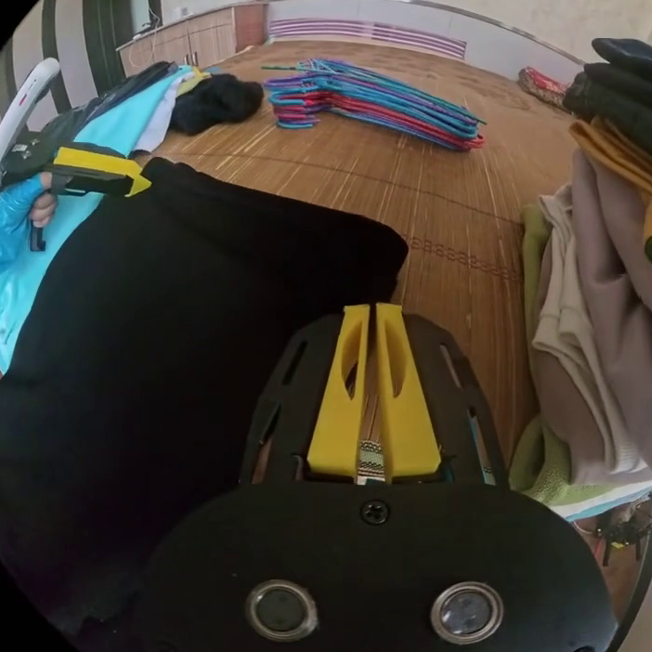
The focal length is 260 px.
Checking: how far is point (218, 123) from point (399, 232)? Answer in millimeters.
around 427 millimeters

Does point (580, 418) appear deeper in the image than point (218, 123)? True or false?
false

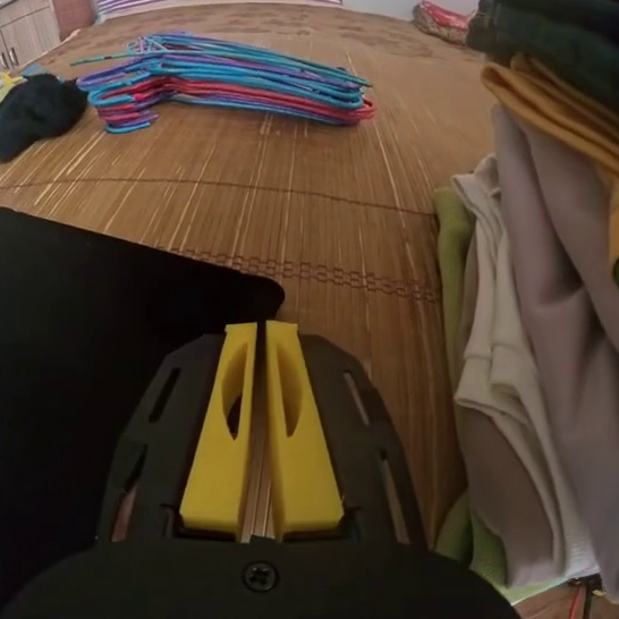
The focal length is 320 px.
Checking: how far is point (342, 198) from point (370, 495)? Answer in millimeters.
around 290 millimeters

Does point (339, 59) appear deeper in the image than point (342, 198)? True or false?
true

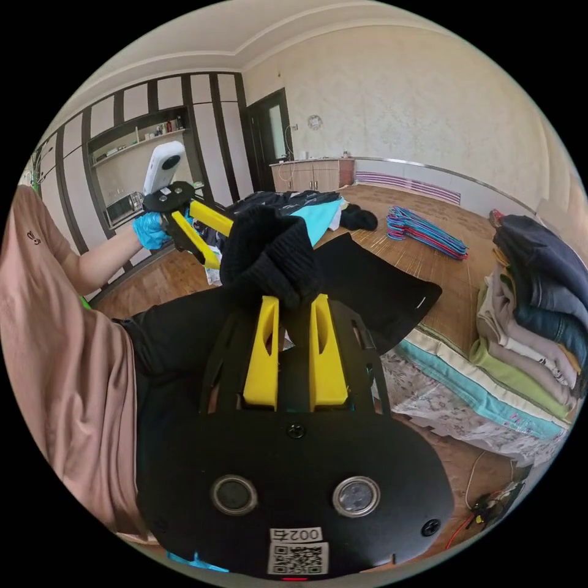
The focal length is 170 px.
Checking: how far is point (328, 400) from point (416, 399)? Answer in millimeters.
around 496 millimeters

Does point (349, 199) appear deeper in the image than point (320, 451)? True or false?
true

